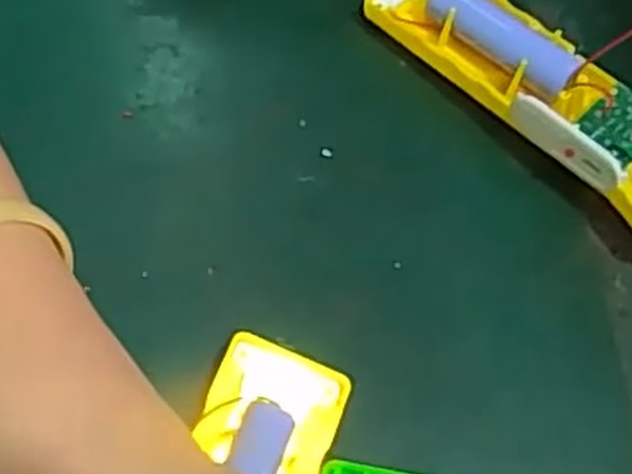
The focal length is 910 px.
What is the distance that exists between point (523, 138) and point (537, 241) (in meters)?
0.042

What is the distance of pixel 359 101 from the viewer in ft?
1.214

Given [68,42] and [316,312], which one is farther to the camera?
[68,42]

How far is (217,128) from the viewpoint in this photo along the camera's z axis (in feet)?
1.174

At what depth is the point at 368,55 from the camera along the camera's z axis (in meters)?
0.382

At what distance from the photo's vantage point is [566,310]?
33.9 cm

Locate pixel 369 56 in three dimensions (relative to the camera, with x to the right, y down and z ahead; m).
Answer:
(0.022, -0.075, 0.381)

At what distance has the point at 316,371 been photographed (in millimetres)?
303

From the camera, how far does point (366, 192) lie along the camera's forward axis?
0.354 meters

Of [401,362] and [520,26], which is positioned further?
[520,26]

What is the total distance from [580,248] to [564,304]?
0.025 m

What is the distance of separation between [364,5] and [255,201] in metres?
0.100

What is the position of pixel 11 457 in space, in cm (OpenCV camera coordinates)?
(-6.7, 4.9, 19.6)

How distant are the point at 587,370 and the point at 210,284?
139mm

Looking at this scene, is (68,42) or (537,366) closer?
(537,366)

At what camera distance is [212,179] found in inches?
13.64

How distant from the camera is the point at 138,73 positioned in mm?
365

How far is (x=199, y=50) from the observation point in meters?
0.375

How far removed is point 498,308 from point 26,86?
0.201m

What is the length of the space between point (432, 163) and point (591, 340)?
9.0cm

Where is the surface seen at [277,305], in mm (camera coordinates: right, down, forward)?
(-14, 25, 330)
